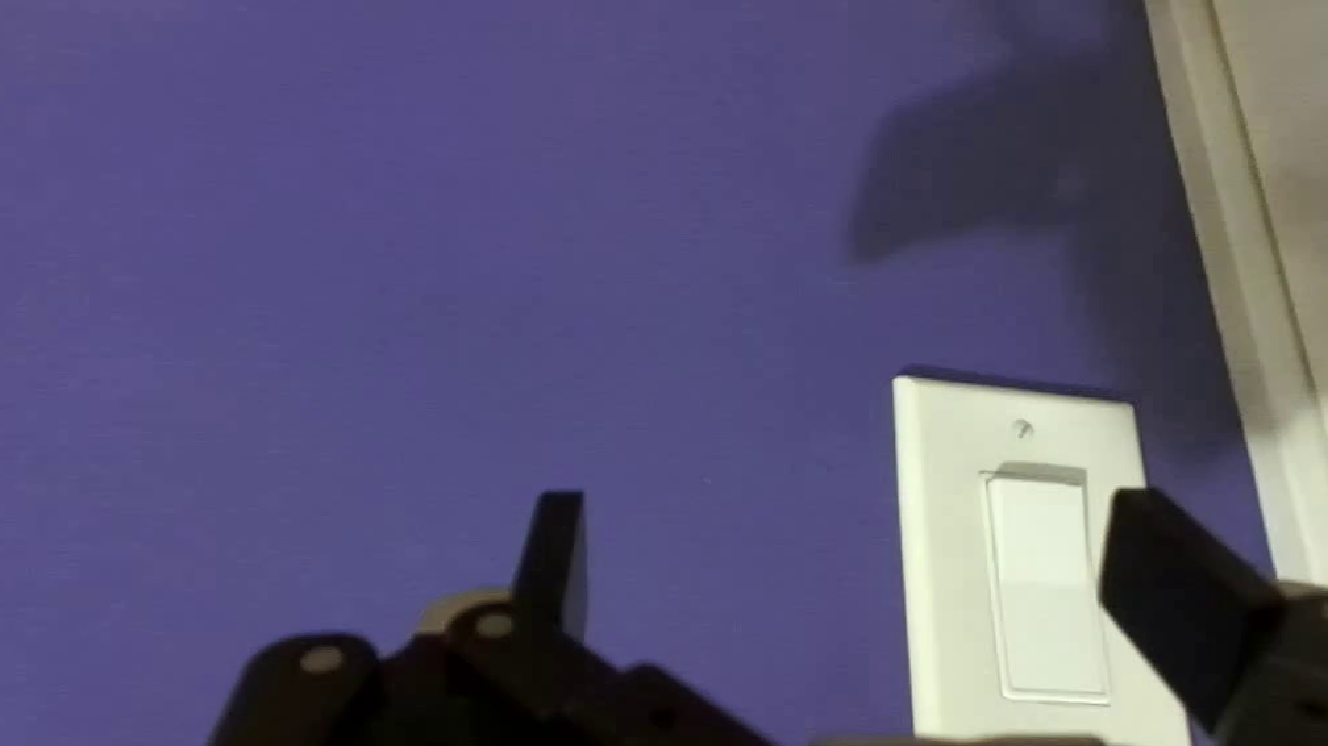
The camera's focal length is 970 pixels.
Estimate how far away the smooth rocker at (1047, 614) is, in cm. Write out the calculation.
Physical size ≈ 6.3 cm
Opposite edges: (1032, 477), (1057, 700)
Size in pixels = √((1057 − 1032)² + (700 − 477)²) = 224 px
Depth = focal length × physical size ÷ size in pixels = 970 × 6.3 ÷ 224 = 27.3 cm
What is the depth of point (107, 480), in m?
0.24
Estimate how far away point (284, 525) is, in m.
0.25
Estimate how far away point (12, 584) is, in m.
0.23
